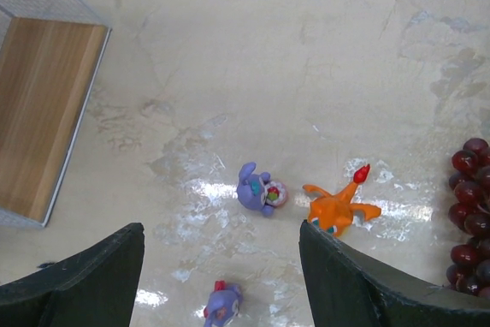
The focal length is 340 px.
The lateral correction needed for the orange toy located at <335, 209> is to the right.
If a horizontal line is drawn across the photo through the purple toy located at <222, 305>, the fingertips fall above it.
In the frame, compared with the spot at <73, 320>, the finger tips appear higher.
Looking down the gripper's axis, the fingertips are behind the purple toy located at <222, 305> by 2.7 centimetres.
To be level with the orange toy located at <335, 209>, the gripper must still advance 9.1 centimetres.
